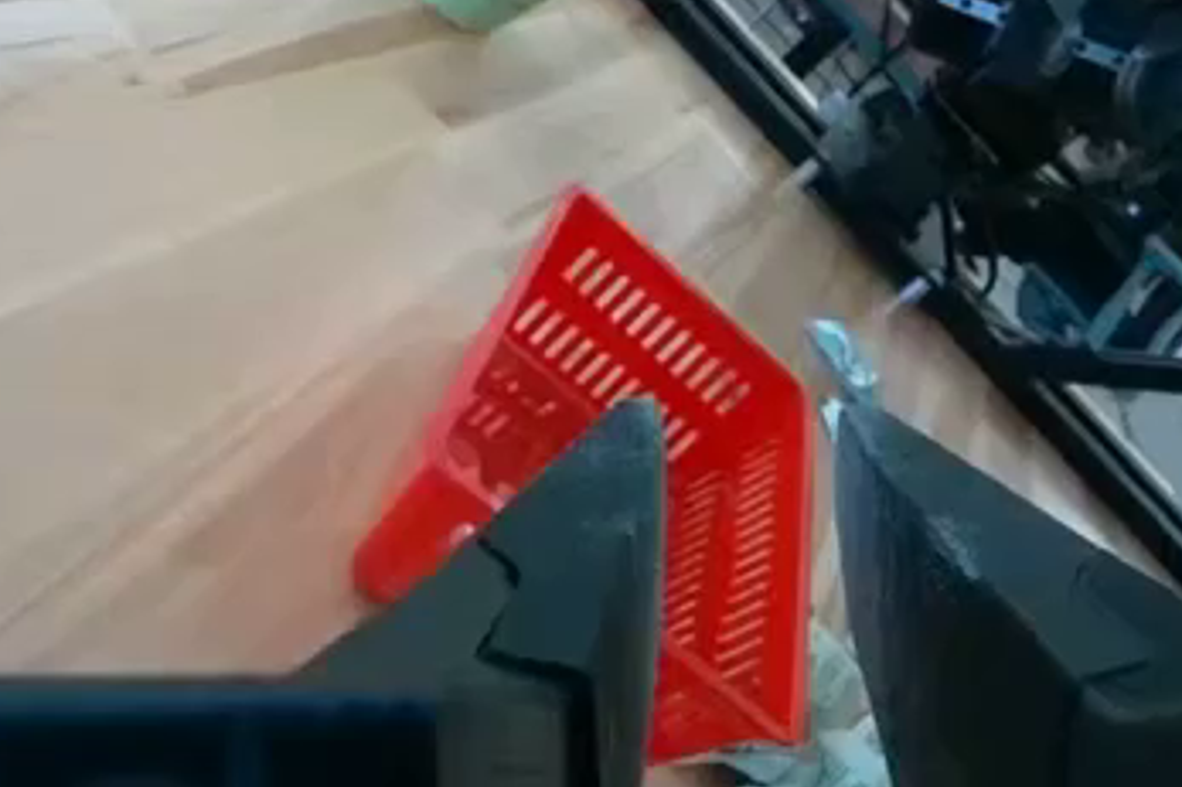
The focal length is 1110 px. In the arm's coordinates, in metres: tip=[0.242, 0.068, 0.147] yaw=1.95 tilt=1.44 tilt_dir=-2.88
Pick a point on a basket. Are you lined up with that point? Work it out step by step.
Basket: at (740, 543)
Spot straight below the gripper: below the picture
Error right in the picture ≈ 0.119 m
Error up in the picture ≈ 0.164 m
Picture right, in the arm's axes = (cos(yaw), sin(yaw)) = (cos(1.95), sin(1.95)) = (-0.370, 0.929)
Picture up, in the arm's axes = (-sin(yaw), cos(yaw)) = (-0.929, -0.370)
Move = error right · picture right + error up · picture up = 0.119 · (-0.370, 0.929) + 0.164 · (-0.929, -0.370) = (-0.196, 0.050) m
Target = tip + move = (0.242, 0.068) + (-0.196, 0.050) = (0.046, 0.118) m
Distance to move = √((-0.196)² + 0.050²) = 0.202 m
Lined up (within 0.02 m)? 0.202 ≥ 0.02, so no
